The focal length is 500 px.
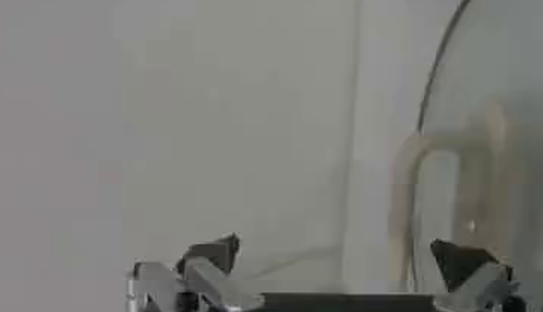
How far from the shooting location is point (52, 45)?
0.570 meters

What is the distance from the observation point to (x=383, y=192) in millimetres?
486

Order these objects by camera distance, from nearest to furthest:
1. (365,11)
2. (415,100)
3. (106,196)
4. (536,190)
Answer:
(536,190) < (415,100) < (365,11) < (106,196)

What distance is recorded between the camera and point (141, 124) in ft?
1.939

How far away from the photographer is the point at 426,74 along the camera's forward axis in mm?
376

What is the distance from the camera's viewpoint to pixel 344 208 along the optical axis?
62.0 cm

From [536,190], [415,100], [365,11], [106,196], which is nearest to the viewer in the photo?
[536,190]

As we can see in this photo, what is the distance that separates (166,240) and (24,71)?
0.252 m

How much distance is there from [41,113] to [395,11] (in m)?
0.410

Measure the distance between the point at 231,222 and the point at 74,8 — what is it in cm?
30.4

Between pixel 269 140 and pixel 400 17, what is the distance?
0.228 meters

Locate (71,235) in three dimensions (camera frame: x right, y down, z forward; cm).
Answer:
(-23.5, 9.4, 61.7)

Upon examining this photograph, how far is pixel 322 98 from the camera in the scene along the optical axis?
1.933 feet

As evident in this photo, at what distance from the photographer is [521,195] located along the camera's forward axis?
254 millimetres

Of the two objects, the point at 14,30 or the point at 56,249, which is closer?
the point at 14,30

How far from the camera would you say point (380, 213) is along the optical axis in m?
0.498

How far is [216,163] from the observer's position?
1.978 feet

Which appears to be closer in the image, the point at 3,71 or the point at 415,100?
the point at 415,100

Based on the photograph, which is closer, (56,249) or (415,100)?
(415,100)

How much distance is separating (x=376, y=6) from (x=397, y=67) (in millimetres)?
103

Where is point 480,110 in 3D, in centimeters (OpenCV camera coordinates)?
(12.8, -2.8, 29.4)

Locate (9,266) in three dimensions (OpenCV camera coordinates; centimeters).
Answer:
(-30.8, 12.9, 62.4)

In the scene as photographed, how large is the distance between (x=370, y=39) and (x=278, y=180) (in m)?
0.200
